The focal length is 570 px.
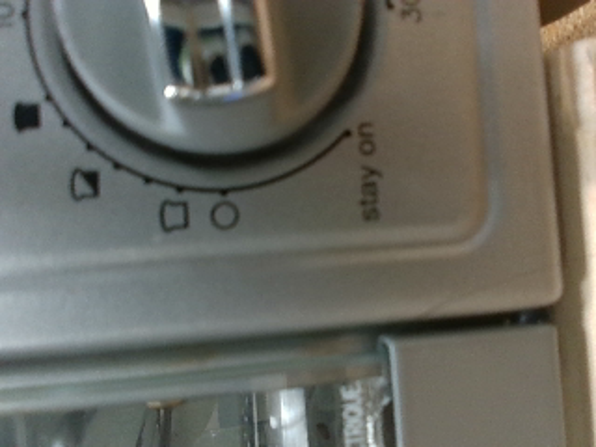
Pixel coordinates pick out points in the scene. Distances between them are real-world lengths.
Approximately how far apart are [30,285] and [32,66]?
0.025 metres

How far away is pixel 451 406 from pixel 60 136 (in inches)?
2.27

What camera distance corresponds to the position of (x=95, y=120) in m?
0.067

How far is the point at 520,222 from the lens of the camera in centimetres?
7.4

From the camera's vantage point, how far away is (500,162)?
74 millimetres

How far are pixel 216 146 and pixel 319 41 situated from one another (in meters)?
0.017

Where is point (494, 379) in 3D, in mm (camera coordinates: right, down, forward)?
(24, 20, 73)

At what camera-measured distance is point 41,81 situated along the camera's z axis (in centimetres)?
6.7

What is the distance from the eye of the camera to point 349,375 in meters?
0.073

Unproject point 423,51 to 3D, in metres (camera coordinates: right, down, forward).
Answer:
(0.015, -0.021, 0.072)

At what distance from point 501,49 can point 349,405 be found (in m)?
0.049

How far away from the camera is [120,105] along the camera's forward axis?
0.063 metres

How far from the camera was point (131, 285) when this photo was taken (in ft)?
0.220

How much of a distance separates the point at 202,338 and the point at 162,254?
0.011 metres

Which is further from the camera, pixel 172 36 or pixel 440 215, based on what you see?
pixel 440 215

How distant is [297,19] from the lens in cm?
6.6

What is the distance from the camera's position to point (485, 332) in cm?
7.4

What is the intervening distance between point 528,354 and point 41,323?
60 mm

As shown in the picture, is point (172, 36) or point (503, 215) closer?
point (172, 36)

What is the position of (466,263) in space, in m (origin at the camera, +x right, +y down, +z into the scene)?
(0.020, 0.005, 0.072)
